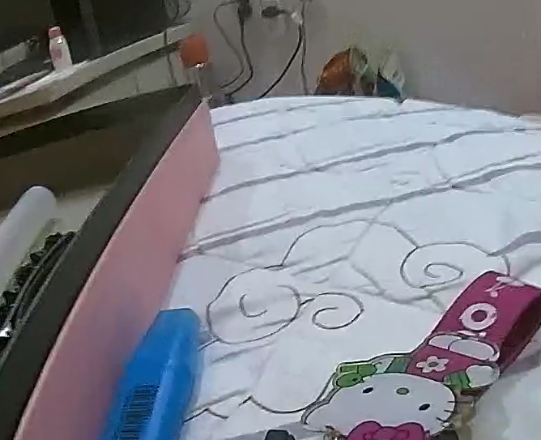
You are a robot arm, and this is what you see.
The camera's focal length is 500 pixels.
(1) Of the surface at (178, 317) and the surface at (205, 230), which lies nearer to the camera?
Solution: the surface at (178, 317)
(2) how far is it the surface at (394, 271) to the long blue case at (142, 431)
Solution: about 11.7 centimeters
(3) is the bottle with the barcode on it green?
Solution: no, it's blue.
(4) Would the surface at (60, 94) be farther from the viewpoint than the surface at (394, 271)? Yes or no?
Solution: yes
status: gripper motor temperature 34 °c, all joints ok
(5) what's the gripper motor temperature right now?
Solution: 34 °c
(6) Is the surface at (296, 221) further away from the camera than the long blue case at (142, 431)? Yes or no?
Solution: yes
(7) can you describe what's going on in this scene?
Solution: a pink box with a dark rim sits on a white surface decorated with lines and swirly cloud outlines, with a blue item beside it. a hello kitty piece with a magenta strap lies at the lower right. in the background there are cables hanging from a wall outlet and a small bottle on a ledge.
